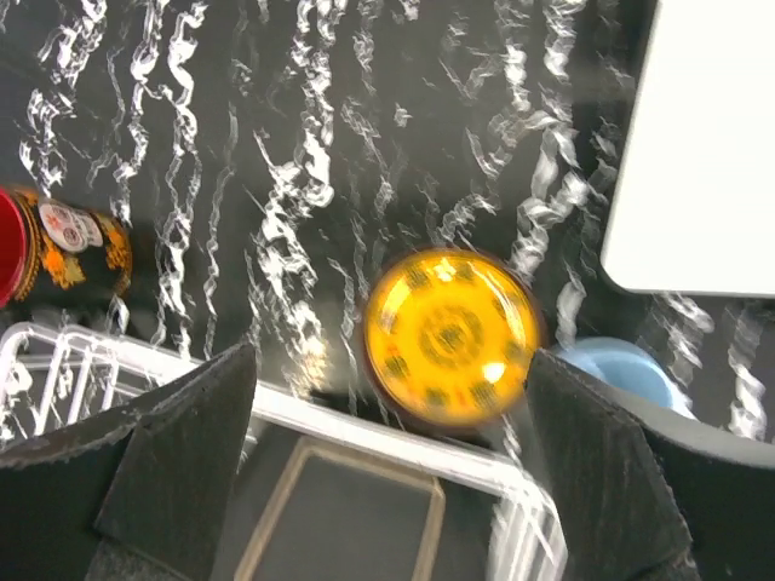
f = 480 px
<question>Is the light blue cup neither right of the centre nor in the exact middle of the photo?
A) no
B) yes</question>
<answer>A</answer>
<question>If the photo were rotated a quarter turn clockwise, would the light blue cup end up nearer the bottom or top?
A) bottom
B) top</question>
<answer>A</answer>
